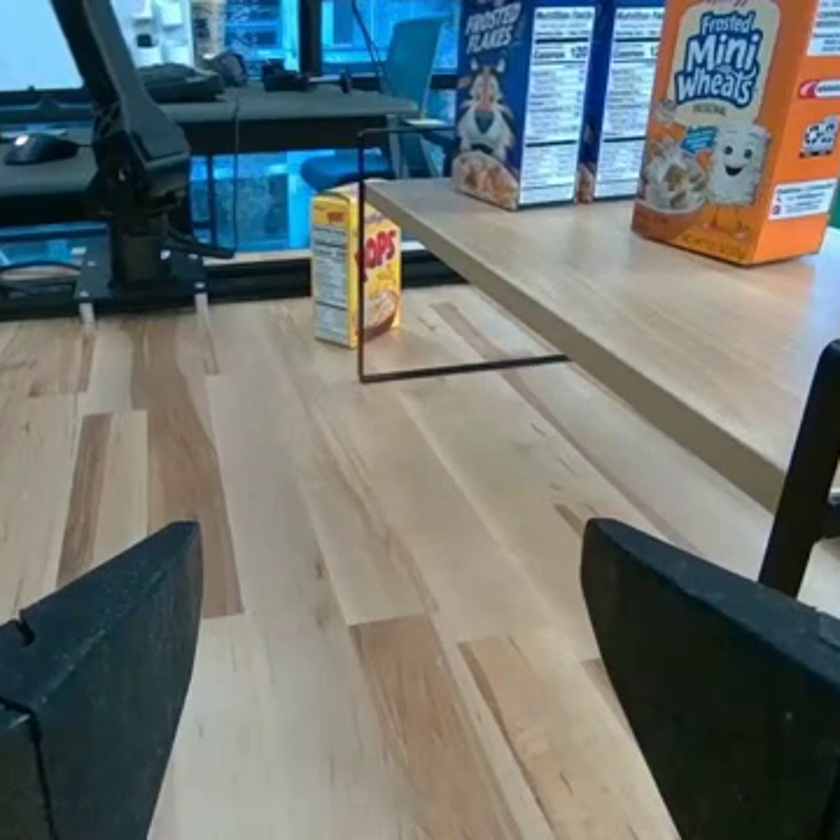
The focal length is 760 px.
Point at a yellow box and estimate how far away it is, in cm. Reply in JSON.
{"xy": [339, 246], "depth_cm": 60.3}
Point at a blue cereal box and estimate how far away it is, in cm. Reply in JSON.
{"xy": [530, 178], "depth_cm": 41.4}
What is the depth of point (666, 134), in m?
0.34
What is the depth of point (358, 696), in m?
0.31
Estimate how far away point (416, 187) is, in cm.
48.8
